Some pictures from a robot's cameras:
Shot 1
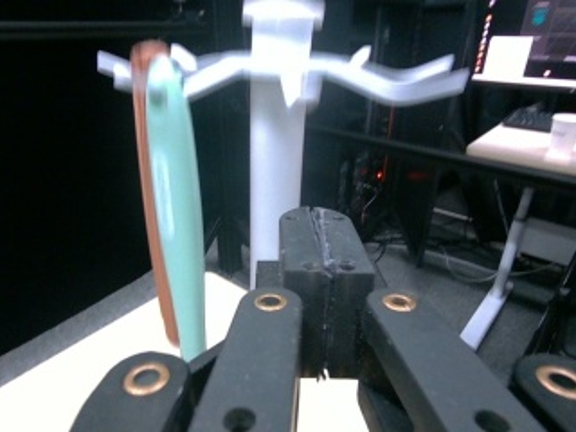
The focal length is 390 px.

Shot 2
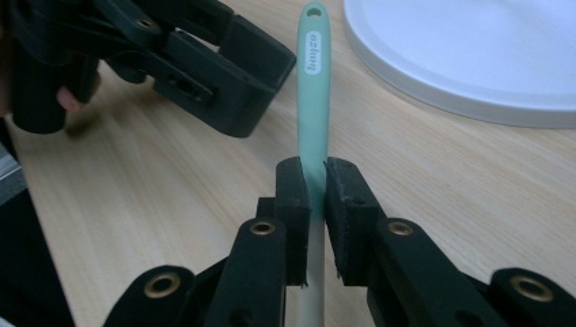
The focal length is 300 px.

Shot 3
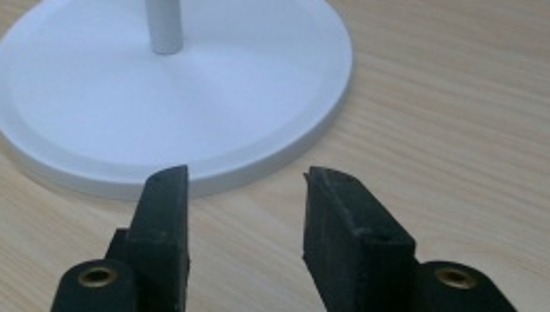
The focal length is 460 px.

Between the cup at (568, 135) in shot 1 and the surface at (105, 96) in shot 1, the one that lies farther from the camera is the surface at (105, 96) in shot 1.
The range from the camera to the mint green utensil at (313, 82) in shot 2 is 10.5 cm.
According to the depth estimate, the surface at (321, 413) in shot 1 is 47.5 cm from the camera.
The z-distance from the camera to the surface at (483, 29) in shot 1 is 133.4 cm.
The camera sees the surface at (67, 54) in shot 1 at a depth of 107.9 cm.
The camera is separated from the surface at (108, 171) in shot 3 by 19.9 cm.
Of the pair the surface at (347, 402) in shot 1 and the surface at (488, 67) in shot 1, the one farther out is the surface at (488, 67) in shot 1.
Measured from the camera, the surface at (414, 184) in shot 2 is 13.8 cm away.
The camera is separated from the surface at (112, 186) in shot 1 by 132.9 cm.
